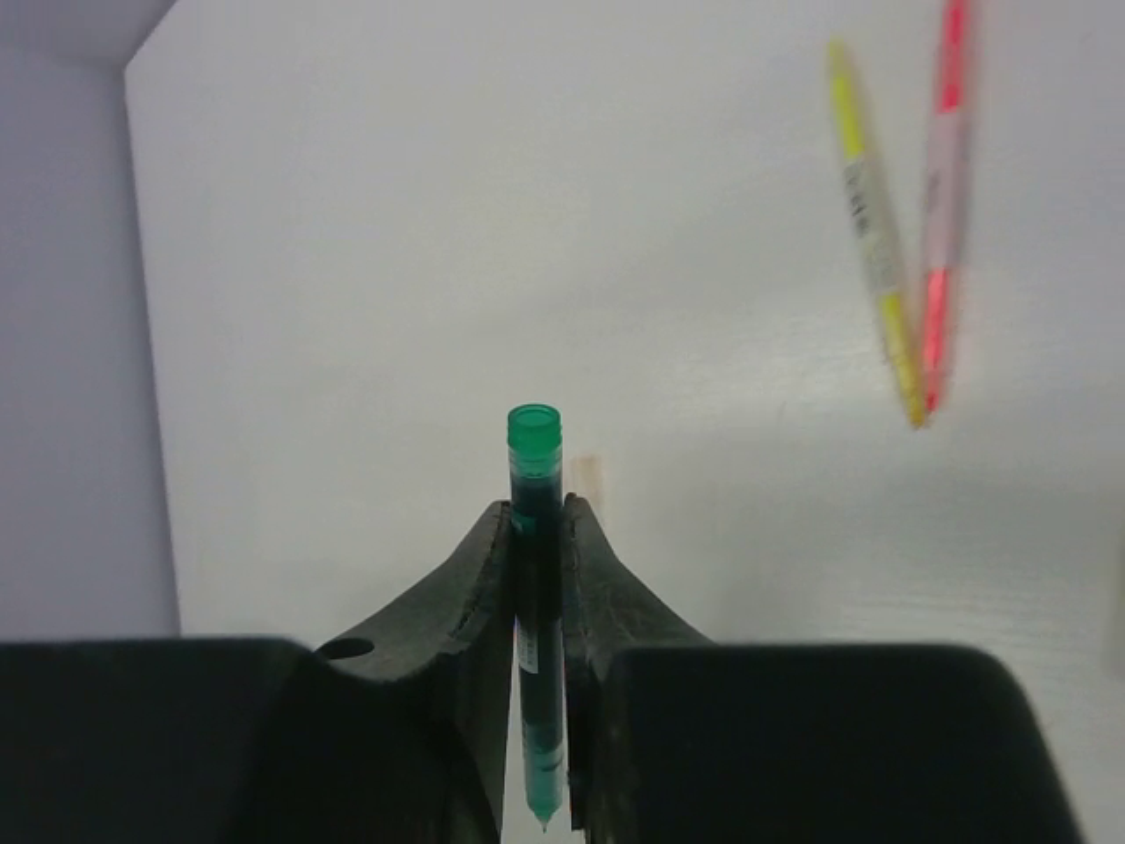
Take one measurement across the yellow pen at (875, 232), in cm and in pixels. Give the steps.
Actual size ≈ 13.3 cm
Edge pixels: (829, 47), (923, 424)
Apparent size = √((923 - 829)² + (424 - 47)²) = 389 px
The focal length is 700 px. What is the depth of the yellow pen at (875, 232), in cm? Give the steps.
Depth = focal length · actual size / apparent size = 700 · 13.3 / 389 = 23.9 cm
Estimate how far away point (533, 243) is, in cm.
33.5
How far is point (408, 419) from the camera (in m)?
0.409
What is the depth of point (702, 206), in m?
0.274
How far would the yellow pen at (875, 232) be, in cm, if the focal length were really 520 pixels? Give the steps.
Depth = focal length · actual size / apparent size = 520 · 13.3 / 389 = 17.8 cm
